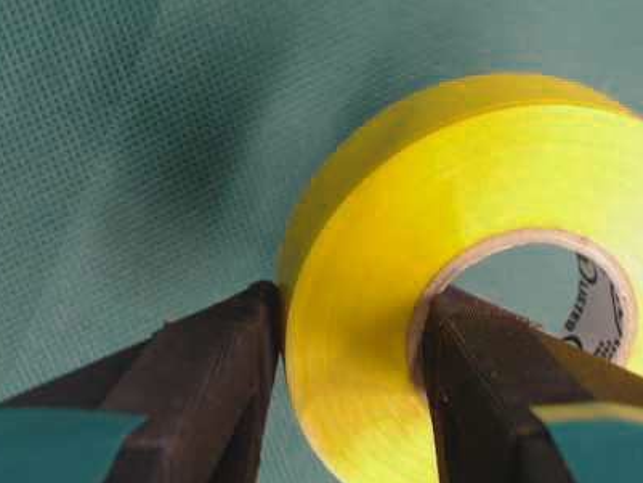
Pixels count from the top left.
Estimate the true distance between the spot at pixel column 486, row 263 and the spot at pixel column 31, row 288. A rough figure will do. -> Approx. 4 in.
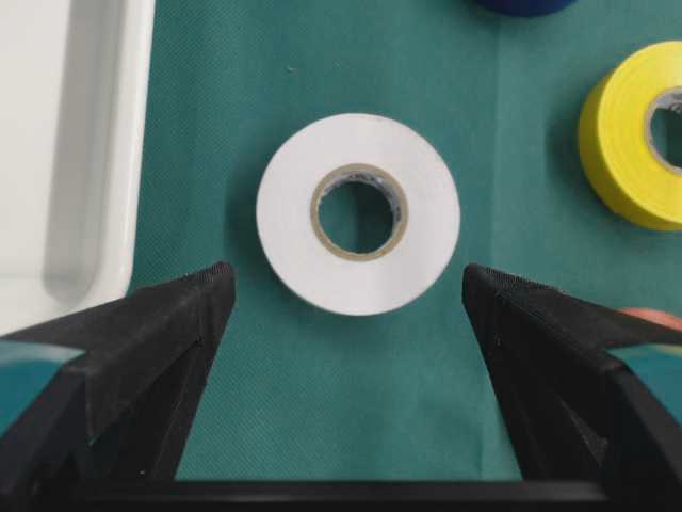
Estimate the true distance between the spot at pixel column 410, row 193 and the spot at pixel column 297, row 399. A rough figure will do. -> Approx. 4 in.
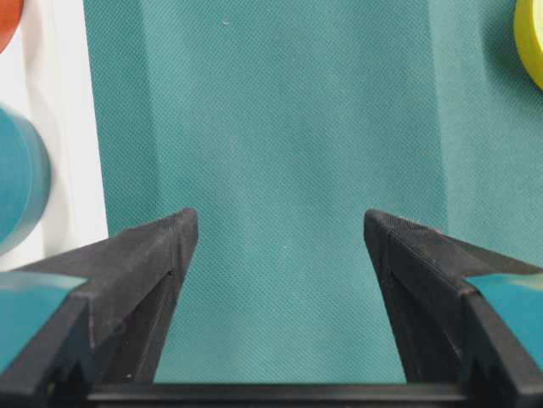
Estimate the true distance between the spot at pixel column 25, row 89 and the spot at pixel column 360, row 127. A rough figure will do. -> Approx. 6 in.
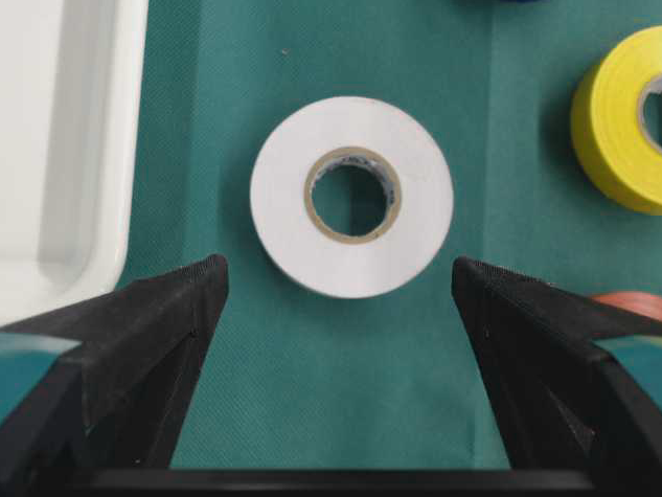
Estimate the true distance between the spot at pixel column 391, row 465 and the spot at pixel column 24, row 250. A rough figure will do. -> Approx. 6 in.
